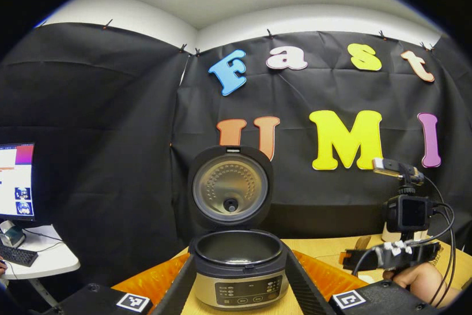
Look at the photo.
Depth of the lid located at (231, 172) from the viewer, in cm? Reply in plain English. In camera coordinates, the lid located at (231, 172) has a depth of 44.3 centimetres.
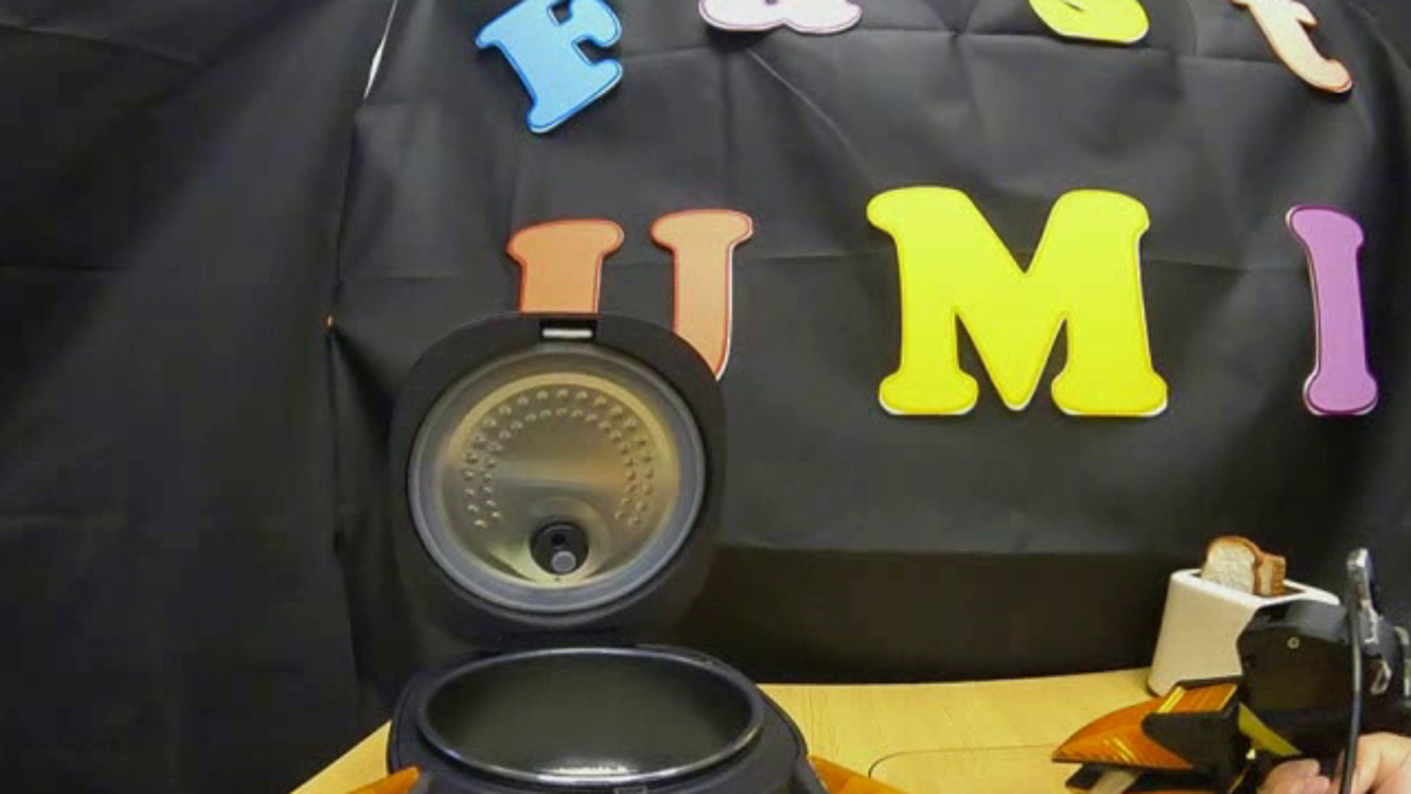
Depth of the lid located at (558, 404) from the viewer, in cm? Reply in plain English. In camera coordinates, the lid located at (558, 404) has a depth of 42.2 centimetres.
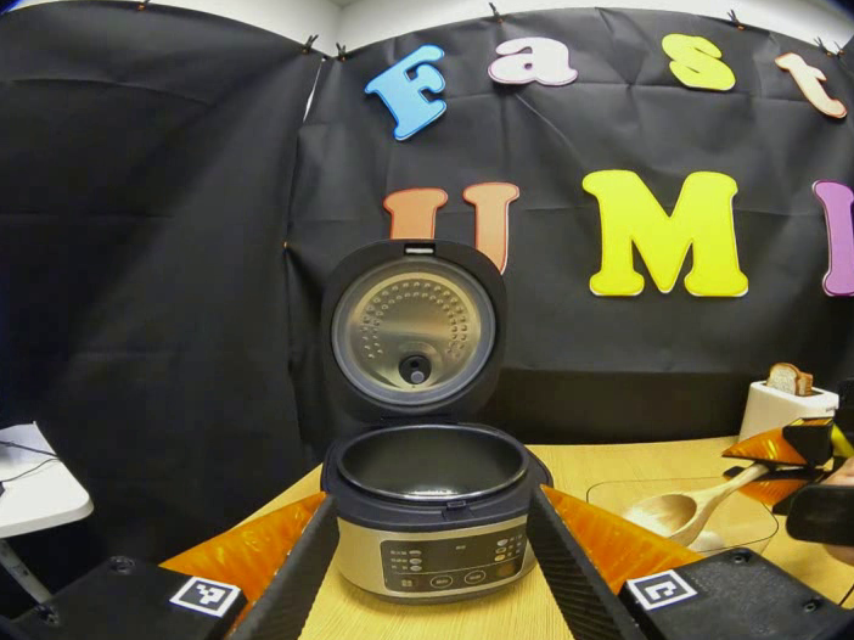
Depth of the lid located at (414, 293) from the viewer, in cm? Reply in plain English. In camera coordinates, the lid located at (414, 293) has a depth of 42.5 centimetres.
